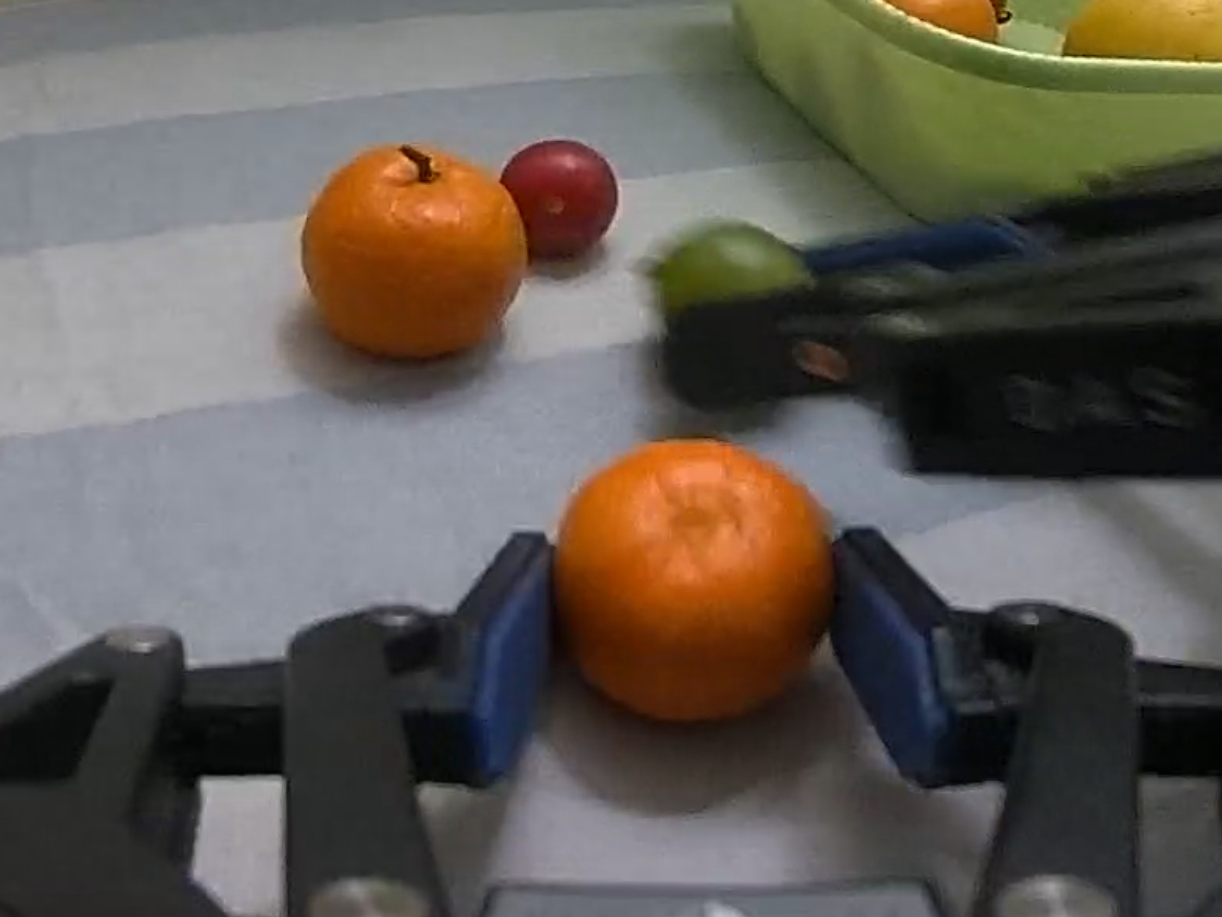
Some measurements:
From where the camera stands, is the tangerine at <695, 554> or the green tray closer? Going with the tangerine.
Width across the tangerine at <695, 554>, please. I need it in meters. Approximately 0.03 m.
